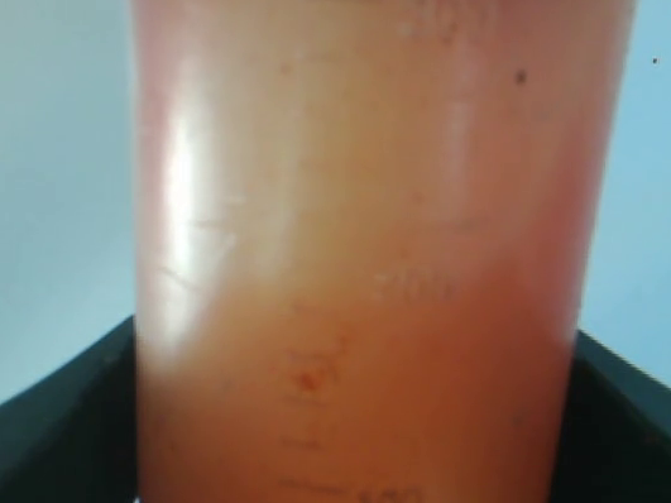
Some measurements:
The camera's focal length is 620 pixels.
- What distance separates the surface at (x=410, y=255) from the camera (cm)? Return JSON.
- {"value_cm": 7.4}
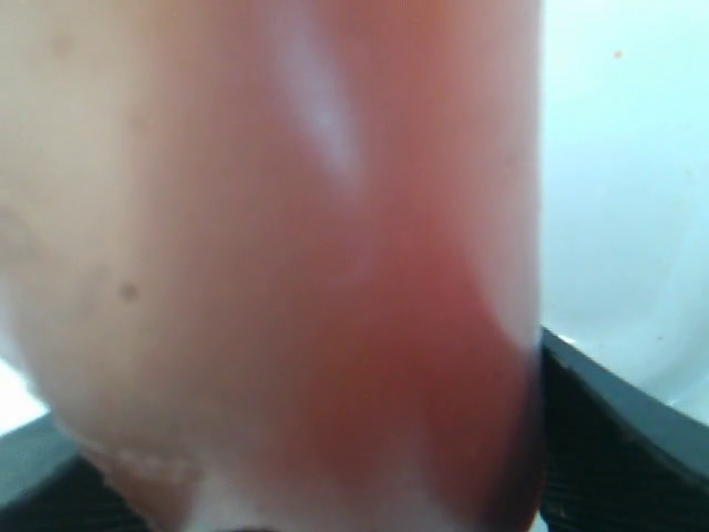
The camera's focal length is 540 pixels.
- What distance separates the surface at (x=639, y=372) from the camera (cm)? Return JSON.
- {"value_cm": 14.0}
